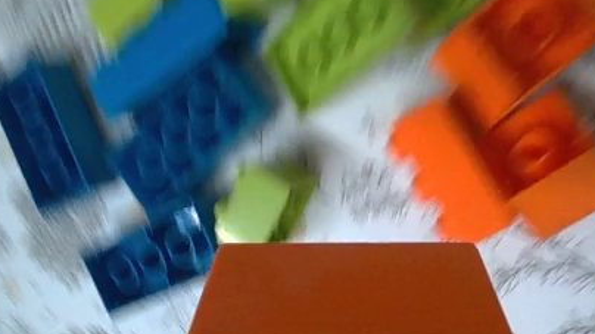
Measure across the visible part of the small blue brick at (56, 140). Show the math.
Real size ≈ 5.8 cm
Edges: (25, 67), (79, 193)
Size in pixels = √((79 - 25)² + (193 - 67)²) = 137 px
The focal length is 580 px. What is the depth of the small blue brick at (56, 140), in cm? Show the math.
Distance from the camera = focal length × real size / size in pixels = 580 × 5.8 / 137 = 24.6 cm
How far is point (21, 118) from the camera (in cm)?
24.7
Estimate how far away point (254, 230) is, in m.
0.209
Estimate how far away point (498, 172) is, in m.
0.188
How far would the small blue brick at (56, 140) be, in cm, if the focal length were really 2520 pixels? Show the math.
Distance from the camera = focal length × real size / size in pixels = 2520 × 5.8 / 137 = 106.7 cm
